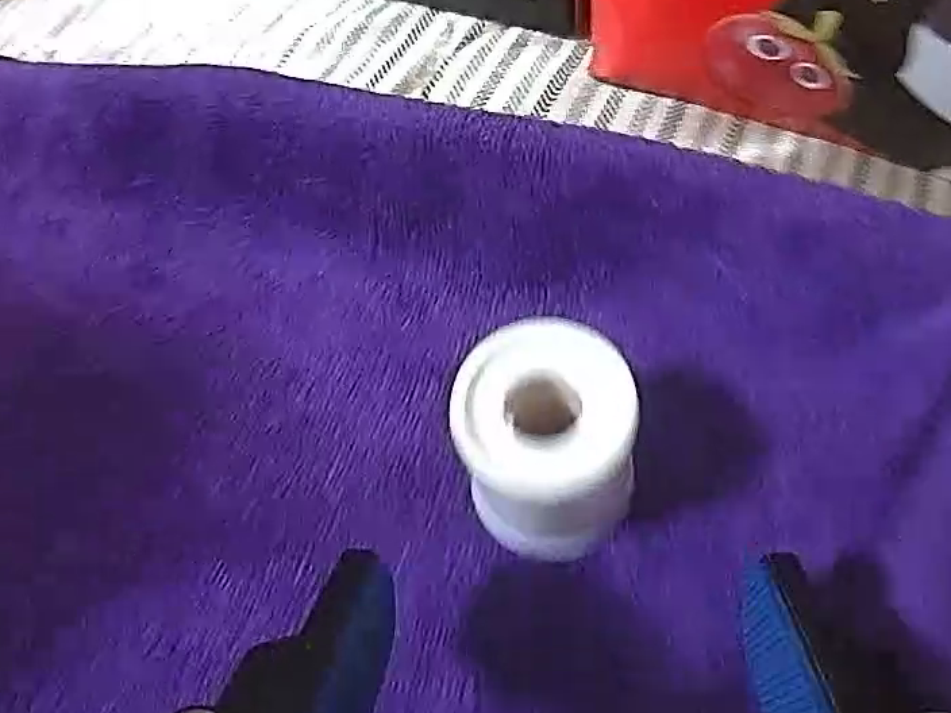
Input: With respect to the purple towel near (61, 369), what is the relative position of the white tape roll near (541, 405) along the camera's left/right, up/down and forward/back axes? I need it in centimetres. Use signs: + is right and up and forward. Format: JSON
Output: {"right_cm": 11.1, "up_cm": -0.5, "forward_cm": -3.5}
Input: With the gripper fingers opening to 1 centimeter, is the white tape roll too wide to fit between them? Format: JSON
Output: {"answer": true}
